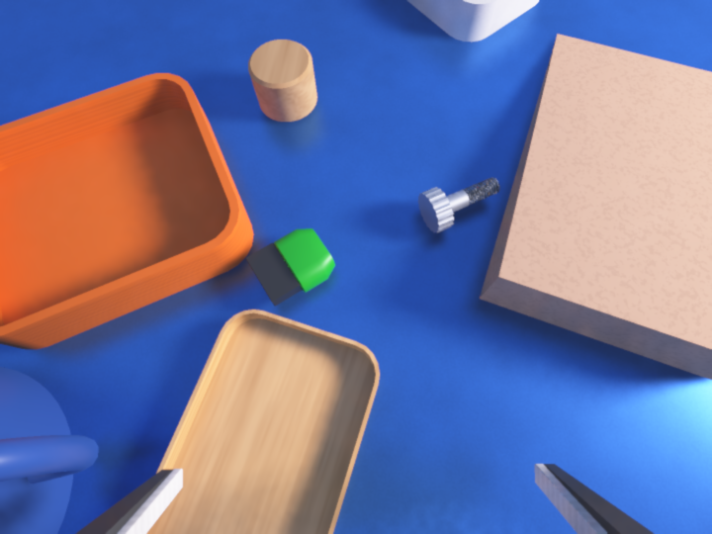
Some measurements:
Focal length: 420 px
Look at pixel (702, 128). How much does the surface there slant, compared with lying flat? 10°
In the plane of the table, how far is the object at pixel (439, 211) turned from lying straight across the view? 24°
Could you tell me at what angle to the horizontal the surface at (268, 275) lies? 0°
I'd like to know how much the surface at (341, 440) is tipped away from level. 0°
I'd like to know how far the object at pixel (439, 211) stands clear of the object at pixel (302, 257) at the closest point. 4.7 cm
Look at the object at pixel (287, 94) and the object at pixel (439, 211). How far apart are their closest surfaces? 7.6 cm
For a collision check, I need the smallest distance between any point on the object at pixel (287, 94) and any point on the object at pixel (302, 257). 6.6 cm
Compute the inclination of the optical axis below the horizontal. 69°
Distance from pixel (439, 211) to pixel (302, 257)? 6.1 cm
